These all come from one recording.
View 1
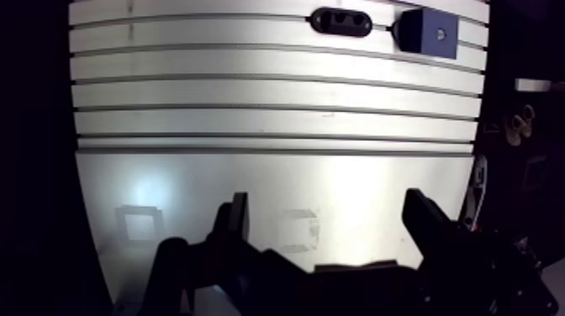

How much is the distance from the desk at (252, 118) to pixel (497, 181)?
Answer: 200 cm
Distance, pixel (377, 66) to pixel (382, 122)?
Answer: 10 cm
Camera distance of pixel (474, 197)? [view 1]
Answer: 61 cm
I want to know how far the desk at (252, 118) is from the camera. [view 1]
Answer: 54 cm
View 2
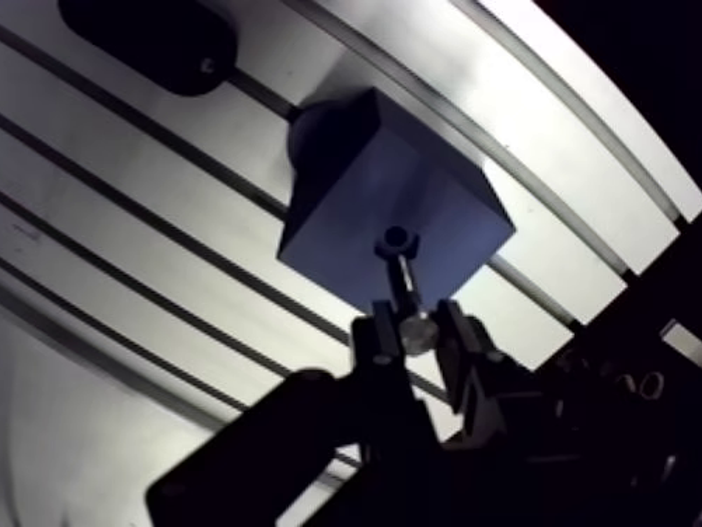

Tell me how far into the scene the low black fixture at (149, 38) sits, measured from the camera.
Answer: 23 cm
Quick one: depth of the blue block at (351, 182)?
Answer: 21 cm
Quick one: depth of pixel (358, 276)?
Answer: 23 cm
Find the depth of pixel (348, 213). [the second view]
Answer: 22 cm
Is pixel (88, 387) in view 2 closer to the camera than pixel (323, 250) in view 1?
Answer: yes
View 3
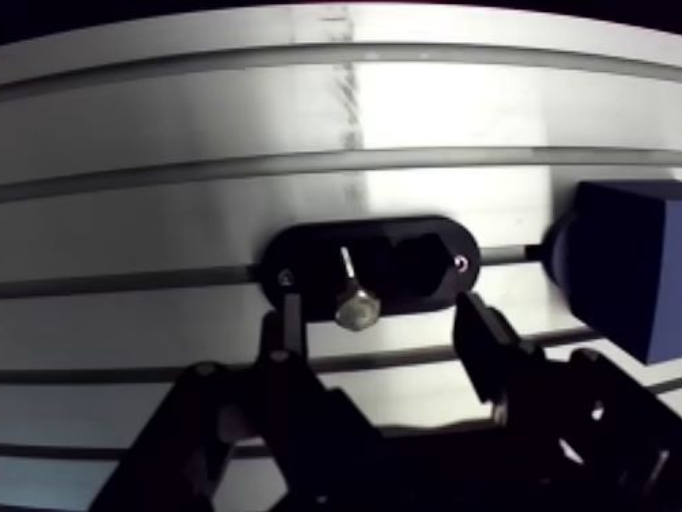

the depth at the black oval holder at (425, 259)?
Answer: 23 cm
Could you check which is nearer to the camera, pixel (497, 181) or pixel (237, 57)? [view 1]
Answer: pixel (237, 57)
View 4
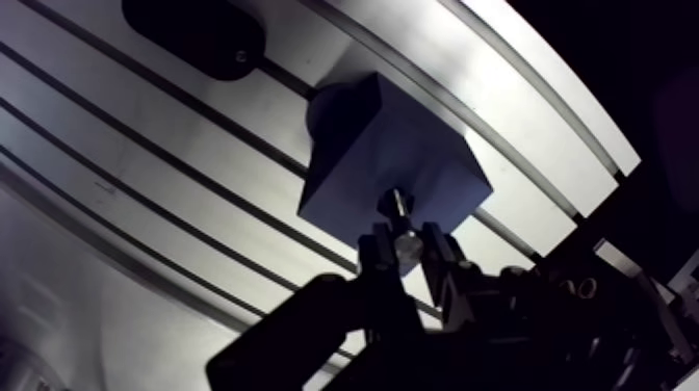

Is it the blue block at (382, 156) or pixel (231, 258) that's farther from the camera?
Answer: pixel (231, 258)
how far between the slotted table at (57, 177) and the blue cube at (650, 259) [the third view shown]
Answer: 27 cm
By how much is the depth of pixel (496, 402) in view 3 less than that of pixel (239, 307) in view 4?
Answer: 22 cm
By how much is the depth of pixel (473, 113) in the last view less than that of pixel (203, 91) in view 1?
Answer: 26 cm
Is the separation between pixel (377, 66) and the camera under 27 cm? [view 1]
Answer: no
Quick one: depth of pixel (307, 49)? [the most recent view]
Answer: 23 cm
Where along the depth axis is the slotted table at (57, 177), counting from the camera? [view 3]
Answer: 22 cm
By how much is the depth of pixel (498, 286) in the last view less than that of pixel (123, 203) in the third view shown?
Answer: 11 cm
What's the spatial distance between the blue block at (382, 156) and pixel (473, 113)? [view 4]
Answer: 10 cm
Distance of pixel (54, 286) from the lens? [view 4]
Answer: 35 cm
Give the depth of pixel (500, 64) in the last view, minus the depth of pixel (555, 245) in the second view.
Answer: -8 cm
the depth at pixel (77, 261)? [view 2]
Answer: 31 cm
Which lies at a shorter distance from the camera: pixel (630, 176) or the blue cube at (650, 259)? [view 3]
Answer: the blue cube at (650, 259)
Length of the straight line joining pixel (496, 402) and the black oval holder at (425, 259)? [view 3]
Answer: 10 cm
